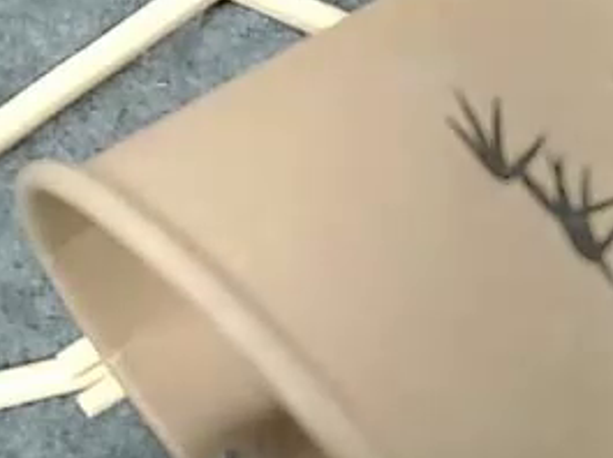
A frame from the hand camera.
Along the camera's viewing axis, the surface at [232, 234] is 8.4 cm out.
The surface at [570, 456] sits 9.0 cm from the camera.
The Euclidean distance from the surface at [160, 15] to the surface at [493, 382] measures 11.2 cm.
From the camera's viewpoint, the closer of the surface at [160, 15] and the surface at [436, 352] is the surface at [436, 352].
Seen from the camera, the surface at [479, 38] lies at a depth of 10.1 cm.
